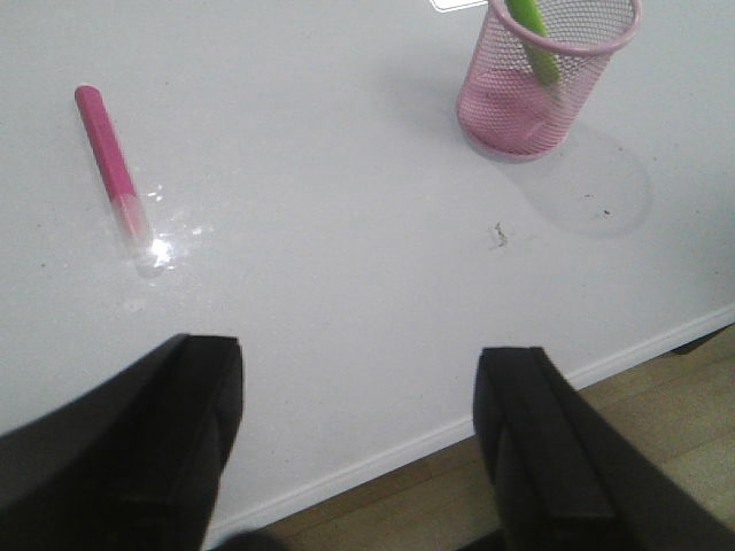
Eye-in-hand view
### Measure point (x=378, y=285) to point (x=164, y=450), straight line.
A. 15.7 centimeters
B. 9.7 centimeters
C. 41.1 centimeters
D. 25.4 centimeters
D

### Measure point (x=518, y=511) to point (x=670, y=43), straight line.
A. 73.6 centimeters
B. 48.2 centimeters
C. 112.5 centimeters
B

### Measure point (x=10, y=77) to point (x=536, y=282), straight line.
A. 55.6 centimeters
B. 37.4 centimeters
B

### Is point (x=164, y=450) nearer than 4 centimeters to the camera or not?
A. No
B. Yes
A

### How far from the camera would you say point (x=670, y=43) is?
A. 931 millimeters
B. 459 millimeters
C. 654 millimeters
B

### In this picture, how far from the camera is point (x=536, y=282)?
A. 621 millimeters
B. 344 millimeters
B

